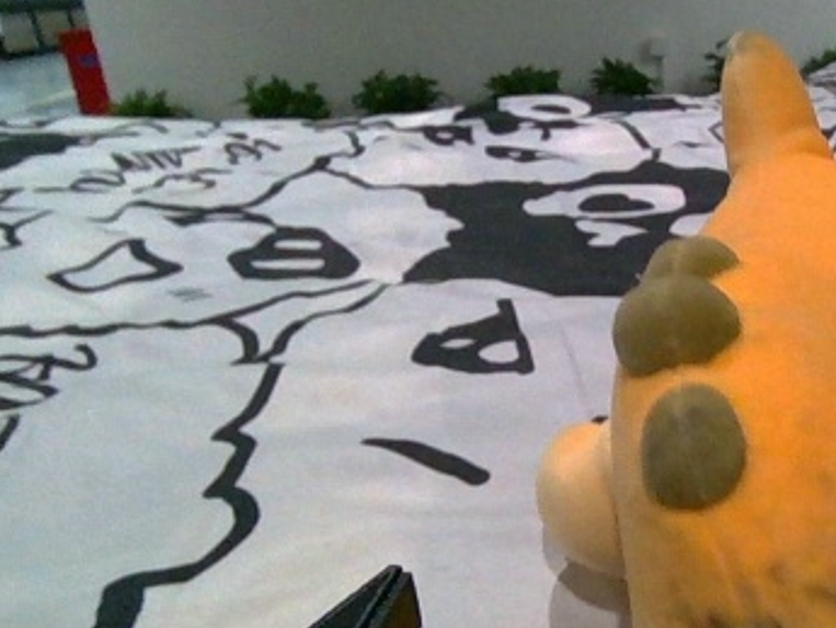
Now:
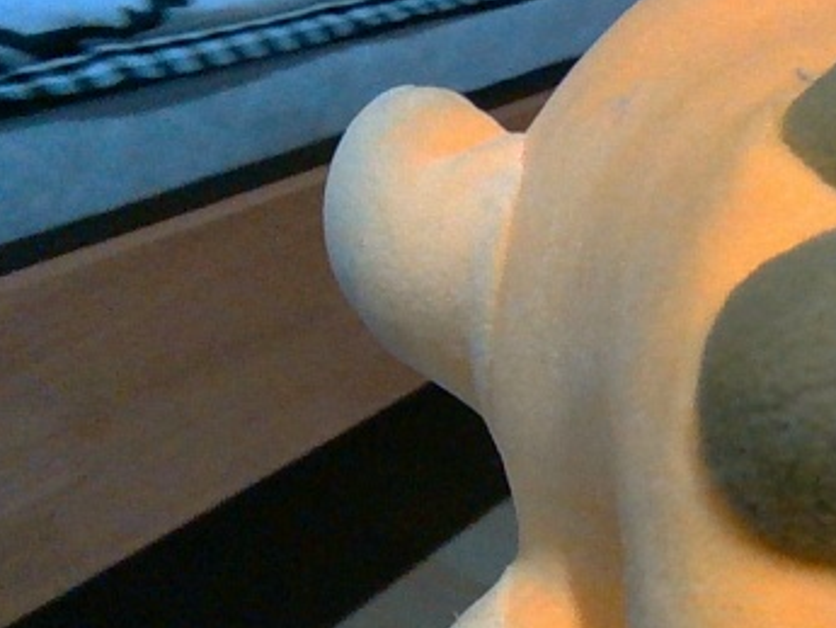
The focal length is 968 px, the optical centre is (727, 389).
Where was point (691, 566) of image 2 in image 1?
moved
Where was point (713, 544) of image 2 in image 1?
moved
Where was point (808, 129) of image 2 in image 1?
moved
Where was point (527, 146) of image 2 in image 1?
moved
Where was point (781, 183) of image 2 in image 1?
moved
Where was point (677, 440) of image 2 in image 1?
moved
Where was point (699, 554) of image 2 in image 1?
moved
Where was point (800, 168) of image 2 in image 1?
moved
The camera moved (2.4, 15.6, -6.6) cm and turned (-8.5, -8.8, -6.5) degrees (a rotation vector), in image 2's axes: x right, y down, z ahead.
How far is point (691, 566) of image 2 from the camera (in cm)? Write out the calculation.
Match in image 1: it moved, so can't triangulate
Estimated depth ≈ 6.1 cm
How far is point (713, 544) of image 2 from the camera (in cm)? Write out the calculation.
Match in image 1: it moved, so can't triangulate
Estimated depth ≈ 6.0 cm
